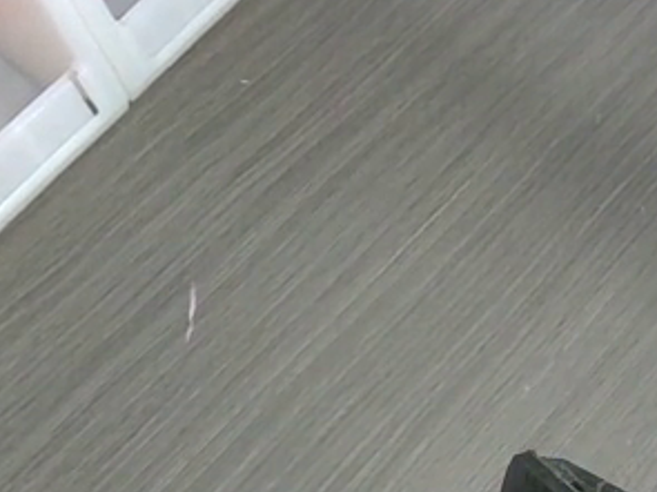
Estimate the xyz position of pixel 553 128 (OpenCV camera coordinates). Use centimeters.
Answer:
(10.4, -5.4, 46.7)

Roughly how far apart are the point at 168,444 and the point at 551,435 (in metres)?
0.162

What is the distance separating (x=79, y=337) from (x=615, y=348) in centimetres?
23.3

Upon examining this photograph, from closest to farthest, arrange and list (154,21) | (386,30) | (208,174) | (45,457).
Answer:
1. (45,457)
2. (154,21)
3. (208,174)
4. (386,30)

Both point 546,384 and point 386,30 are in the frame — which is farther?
point 386,30

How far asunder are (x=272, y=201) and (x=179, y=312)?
0.217 feet

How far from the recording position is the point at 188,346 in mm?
396

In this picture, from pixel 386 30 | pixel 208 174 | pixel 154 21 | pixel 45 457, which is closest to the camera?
pixel 45 457

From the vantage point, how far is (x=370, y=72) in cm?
46.1

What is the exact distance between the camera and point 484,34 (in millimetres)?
480

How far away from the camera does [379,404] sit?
402 millimetres

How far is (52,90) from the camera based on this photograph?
37.8 cm

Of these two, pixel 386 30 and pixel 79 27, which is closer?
pixel 79 27

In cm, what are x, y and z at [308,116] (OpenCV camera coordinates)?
(-1.0, -5.7, 44.6)

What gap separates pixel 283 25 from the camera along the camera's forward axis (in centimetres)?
46.2

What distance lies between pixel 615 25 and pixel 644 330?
15.7cm

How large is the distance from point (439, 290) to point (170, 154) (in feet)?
0.434

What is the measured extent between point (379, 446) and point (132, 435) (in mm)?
102

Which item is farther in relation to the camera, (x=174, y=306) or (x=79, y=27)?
(x=174, y=306)

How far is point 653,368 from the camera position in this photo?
0.430 metres

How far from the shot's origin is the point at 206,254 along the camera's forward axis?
0.413 m

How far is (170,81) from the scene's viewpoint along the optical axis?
44.1 centimetres

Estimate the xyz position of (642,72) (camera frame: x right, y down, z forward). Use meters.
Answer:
(0.151, -0.082, 0.489)
